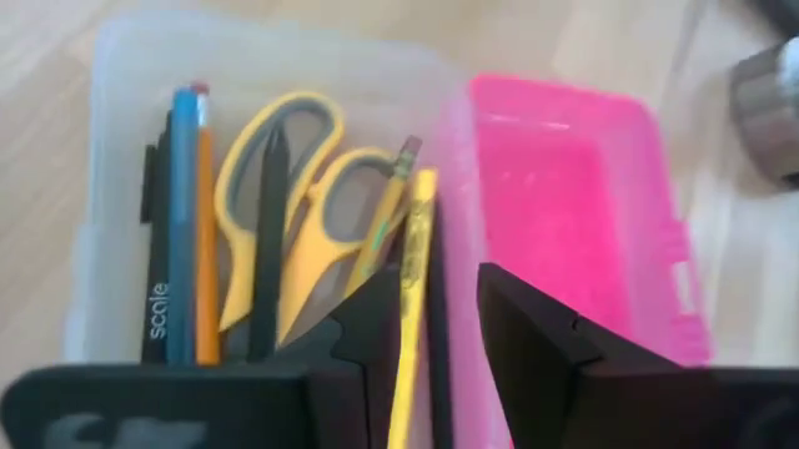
Compute the displacement from the fingertips to the blue pen located at (184, 101) in the end-effector frame. (Unit: inches) -> 3.5 inches left, 1.8 inches up and 2.2 inches forward in the gripper frame.
How far left/right, up/down and in/out from the fingertips is the yellow pen located at (422, 195) (inches)? -> Approximately 0.0 inches left, 0.3 inches up and 2.7 inches forward.
Before approaching the pencil located at (206, 317), how far must I move horizontally and vertically to be lined up (inches)? -> You'd go 3.0 inches left and 0.9 inches down.
From the fingertips, how far forward (along the gripper axis) is the pencil located at (206, 317) (inches)? -> The pencil located at (206, 317) is 0.9 inches ahead.
